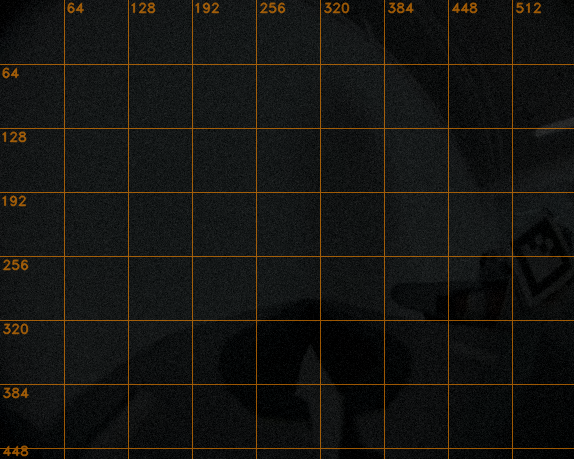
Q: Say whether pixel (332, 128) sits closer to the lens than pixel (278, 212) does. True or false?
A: False.
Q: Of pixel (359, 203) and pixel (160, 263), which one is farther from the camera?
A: pixel (359, 203)
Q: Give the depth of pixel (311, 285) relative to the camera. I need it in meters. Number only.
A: 0.191
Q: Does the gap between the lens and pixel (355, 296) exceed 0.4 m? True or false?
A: False.
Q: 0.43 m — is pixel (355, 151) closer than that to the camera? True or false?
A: True.
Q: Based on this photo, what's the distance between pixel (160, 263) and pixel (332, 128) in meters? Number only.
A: 0.302
